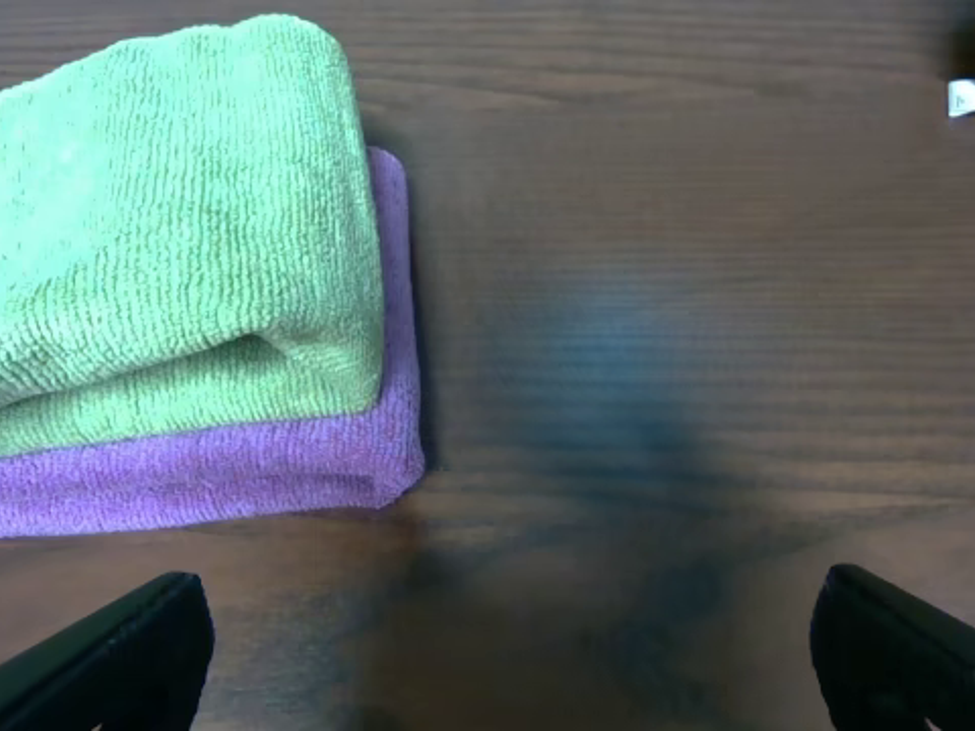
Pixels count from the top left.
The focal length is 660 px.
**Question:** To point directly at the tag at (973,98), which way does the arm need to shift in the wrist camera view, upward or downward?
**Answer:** Shift up.

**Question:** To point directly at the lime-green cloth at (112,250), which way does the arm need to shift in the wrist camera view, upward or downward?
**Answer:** Shift up.

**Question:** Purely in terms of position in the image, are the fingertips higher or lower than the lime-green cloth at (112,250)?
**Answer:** The fingertips are lower in the image.

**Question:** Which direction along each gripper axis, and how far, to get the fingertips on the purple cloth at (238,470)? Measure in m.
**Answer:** Go 0.066 m left, 0.026 m down and 0.069 m forward.

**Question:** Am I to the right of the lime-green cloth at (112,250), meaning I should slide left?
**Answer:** Yes

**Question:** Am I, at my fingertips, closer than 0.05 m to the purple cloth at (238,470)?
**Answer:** No

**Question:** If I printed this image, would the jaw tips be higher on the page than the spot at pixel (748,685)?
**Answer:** Yes.

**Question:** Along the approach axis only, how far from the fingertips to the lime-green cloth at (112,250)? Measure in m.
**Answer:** Approx. 0.061 m.

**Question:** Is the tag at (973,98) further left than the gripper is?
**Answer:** No

